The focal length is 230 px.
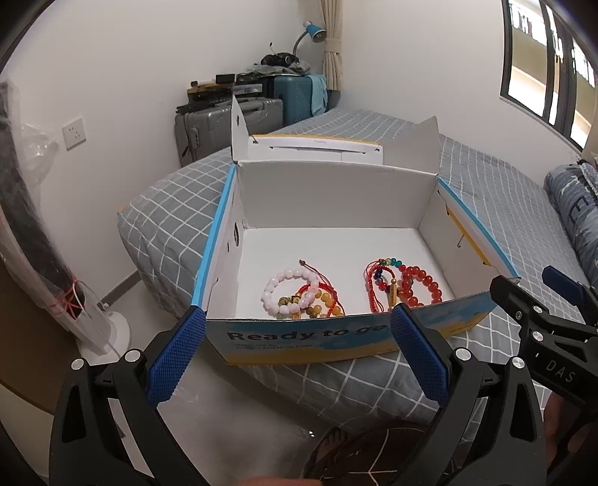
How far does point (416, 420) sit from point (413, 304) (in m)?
0.159

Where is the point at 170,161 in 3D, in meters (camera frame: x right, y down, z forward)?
(-0.554, -0.368, 0.850)

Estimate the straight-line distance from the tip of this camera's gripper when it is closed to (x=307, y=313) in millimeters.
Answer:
149

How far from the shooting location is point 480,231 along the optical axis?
0.790ft

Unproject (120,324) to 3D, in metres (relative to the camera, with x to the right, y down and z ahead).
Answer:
(-0.751, 0.334, 0.719)

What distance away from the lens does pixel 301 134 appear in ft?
2.831

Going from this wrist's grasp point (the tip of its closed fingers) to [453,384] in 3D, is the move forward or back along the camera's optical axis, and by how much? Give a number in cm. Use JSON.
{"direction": "back", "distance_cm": 7.7}

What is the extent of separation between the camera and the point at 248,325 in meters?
0.147

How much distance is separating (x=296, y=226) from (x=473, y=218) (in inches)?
11.07

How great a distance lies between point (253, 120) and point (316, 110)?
1.534 ft

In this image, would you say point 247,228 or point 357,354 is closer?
point 357,354

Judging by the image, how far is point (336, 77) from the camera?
1.048 metres

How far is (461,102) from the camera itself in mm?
830

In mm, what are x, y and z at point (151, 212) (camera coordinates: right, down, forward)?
(-304, -69, 408)

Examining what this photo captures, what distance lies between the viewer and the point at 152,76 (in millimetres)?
570

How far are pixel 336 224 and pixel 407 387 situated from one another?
0.276 metres

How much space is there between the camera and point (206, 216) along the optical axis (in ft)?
1.305

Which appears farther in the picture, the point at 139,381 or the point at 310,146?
the point at 310,146

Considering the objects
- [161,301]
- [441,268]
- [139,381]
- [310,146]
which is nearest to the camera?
[139,381]

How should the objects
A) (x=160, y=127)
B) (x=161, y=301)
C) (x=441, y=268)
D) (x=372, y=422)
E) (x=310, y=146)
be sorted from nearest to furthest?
1. (x=372, y=422)
2. (x=441, y=268)
3. (x=161, y=301)
4. (x=310, y=146)
5. (x=160, y=127)

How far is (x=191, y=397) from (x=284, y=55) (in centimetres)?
156.5

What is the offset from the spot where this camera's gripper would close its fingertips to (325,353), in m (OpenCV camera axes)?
(0.027, 0.068, 0.072)

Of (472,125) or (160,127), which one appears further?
(472,125)

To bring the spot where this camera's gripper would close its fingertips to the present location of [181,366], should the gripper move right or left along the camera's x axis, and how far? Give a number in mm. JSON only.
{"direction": "left", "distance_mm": 49}

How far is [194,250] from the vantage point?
1.122 ft

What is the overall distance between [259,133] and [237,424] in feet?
3.679

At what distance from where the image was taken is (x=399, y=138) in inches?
17.93
